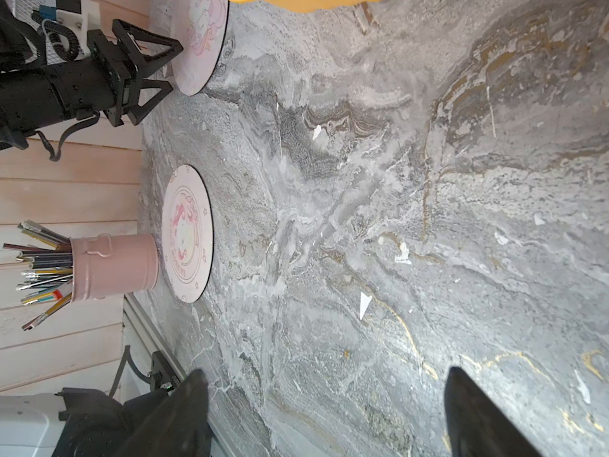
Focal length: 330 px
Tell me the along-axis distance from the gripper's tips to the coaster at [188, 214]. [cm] approx. 34.5cm
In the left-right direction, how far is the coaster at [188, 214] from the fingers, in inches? left by 8.1in
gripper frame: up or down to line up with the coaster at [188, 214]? down
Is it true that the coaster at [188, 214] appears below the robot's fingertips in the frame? no
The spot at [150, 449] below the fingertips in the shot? yes
